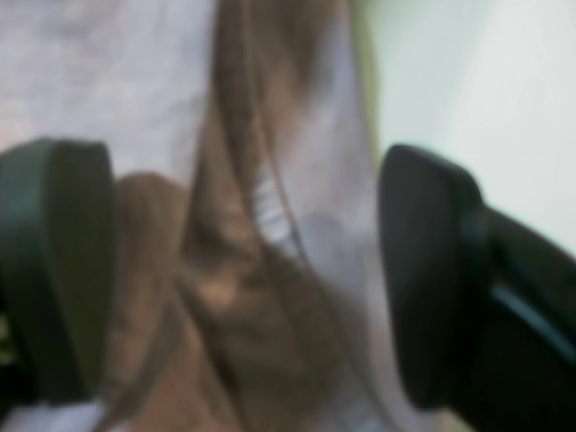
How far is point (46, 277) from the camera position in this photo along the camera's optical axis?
0.256ft

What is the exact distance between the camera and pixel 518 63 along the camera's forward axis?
0.436 feet

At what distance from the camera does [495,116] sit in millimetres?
130

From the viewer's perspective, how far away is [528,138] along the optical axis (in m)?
0.129

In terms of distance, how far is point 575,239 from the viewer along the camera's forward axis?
4.92 inches

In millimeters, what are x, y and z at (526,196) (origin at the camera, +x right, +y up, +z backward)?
(46, 4, -126)

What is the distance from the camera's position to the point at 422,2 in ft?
0.442

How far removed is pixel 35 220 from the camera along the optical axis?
0.078m

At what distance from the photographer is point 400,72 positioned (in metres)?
0.130

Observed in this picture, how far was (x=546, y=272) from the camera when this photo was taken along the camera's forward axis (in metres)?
0.077
